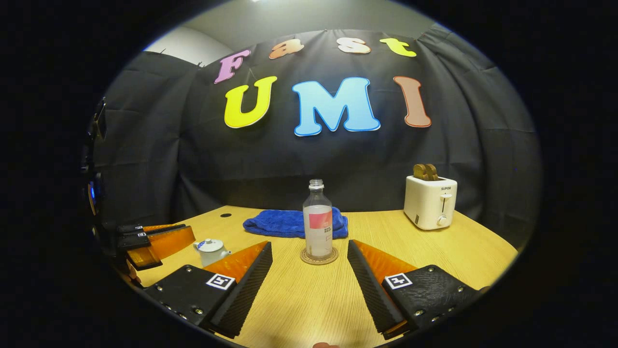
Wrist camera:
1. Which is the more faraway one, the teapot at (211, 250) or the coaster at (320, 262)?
The coaster.
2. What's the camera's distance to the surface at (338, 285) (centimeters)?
21.4 centimeters.
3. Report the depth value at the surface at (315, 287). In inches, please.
8.4 inches.
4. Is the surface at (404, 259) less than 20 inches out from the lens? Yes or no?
Yes.
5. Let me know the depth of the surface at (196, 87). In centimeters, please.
83.9 centimeters.
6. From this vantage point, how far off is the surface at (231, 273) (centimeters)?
7.7 centimeters.
